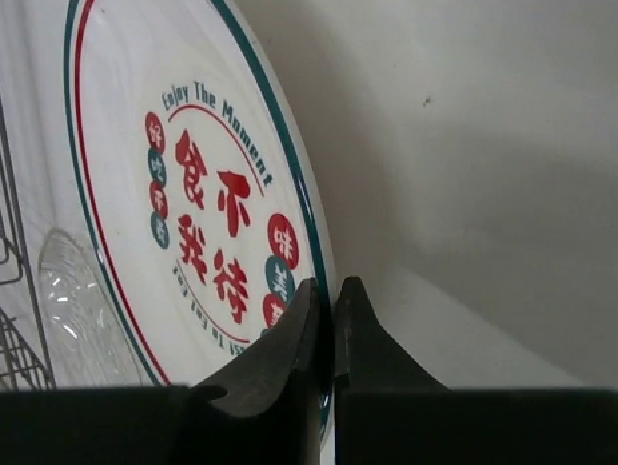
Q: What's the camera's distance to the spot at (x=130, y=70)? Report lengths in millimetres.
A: around 214 mm
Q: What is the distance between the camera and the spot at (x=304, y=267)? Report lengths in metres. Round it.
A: around 0.16 m
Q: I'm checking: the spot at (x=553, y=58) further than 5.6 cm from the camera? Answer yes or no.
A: yes
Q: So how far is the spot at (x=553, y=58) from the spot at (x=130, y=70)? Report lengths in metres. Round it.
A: around 0.17 m
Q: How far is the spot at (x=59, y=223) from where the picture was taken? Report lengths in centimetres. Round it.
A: around 35 cm
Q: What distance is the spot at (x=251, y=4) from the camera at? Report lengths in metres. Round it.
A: around 0.16 m
